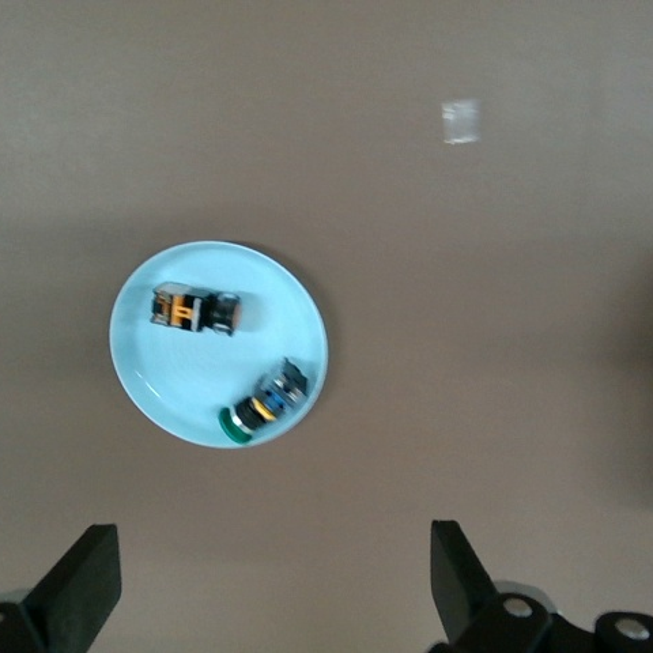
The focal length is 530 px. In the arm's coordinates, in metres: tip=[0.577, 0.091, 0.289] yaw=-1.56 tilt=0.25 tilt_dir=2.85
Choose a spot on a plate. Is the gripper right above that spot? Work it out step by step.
Plate: at (178, 374)
Where the gripper would land: (325, 294)
Error right in the image ≈ -0.131 m
Error up in the image ≈ -0.072 m
Image right, in the arm's axes = (cos(yaw), sin(yaw)) = (cos(-1.56), sin(-1.56)) = (0.011, -1.000)
Image up, in the arm's axes = (-sin(yaw), cos(yaw)) = (1.000, 0.011)
Move = error right × image right + error up × image up = -0.131 × (0.011, -1.000) + (-0.072) × (1.000, 0.011) = (-0.073, 0.130) m
Target = tip + move = (0.577, 0.091) + (-0.073, 0.130) = (0.504, 0.221) m
Length of the move = √((-0.073)² + 0.130²) = 0.149 m
Lined up (within 0.02 m)? 0.149 ≥ 0.02, so no
